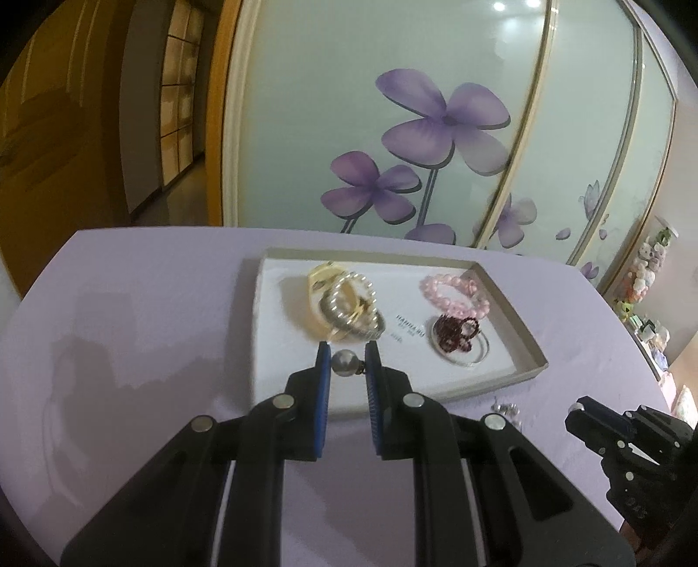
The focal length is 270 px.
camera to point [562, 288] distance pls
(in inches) 17.1 in
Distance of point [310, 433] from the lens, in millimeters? 69 mm
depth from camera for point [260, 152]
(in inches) 22.9 in
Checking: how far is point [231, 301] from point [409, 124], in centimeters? 60.7 cm
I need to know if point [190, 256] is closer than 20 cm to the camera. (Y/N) N
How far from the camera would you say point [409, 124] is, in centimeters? 58.7 cm
